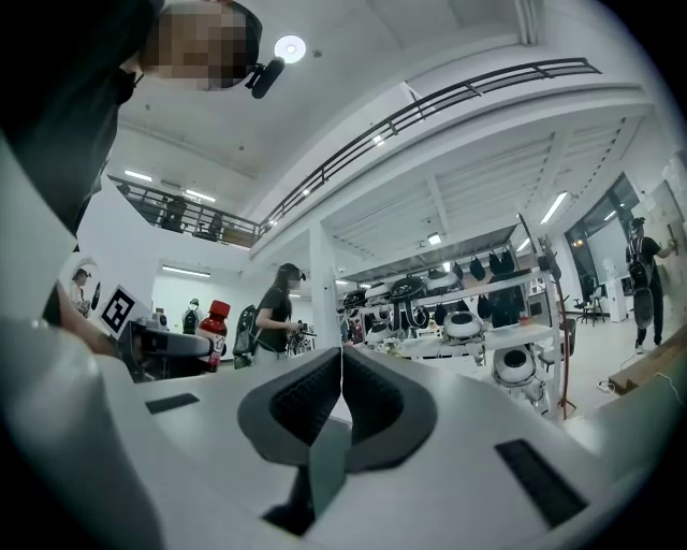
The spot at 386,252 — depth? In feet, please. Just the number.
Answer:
12.9
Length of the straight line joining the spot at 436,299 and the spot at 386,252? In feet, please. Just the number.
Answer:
9.5
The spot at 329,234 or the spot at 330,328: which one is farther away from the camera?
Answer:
spot at 329,234
